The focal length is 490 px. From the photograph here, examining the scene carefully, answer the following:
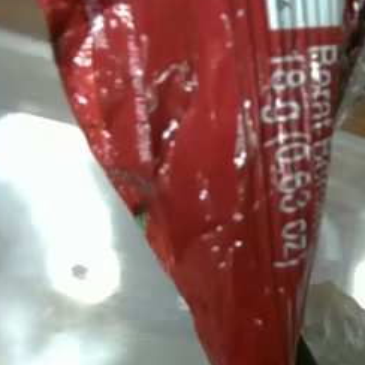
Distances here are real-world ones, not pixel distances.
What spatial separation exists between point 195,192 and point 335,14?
30 mm

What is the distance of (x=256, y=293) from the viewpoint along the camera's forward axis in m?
0.066

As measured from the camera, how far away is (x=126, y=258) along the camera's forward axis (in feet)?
0.963

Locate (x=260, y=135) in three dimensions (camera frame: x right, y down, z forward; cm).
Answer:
(1.0, -0.6, 6.3)

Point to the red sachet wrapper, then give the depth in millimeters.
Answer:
(226, 138), 64 millimeters

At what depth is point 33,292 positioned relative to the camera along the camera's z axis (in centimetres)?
29.7

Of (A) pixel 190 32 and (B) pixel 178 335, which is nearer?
(A) pixel 190 32

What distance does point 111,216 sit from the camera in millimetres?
299

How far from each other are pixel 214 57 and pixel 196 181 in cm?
1.7

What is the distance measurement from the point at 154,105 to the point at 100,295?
9.42 inches

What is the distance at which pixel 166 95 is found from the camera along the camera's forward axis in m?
0.068

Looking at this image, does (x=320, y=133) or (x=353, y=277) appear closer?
(x=320, y=133)

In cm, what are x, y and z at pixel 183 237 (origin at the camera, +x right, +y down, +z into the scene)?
(0.0, 0.8, 7.0)

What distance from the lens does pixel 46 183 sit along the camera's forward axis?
1.004 ft

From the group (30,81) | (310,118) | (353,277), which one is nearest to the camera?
(310,118)

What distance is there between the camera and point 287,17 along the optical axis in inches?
2.41

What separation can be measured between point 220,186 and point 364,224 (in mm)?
239

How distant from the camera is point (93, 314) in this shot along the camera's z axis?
29.1 cm
